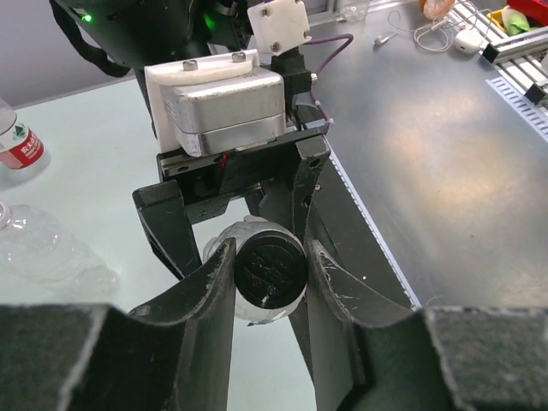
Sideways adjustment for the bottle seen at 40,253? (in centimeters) Seen from the wrist camera, the bottle seen at 40,253 is offset from the fingertips by 22.3 centimeters to the left.
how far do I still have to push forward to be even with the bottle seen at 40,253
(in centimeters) Along the gripper's pointing direction, the bottle seen at 40,253 lies ahead of the fingertips by 8.7 centimeters.
